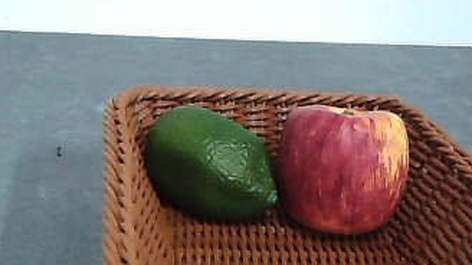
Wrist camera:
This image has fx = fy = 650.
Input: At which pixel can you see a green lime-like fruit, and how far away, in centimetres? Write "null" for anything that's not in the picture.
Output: (210, 164), 35 centimetres
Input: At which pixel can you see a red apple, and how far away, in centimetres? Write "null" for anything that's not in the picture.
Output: (346, 167), 34 centimetres
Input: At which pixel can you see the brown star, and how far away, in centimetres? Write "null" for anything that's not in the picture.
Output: null
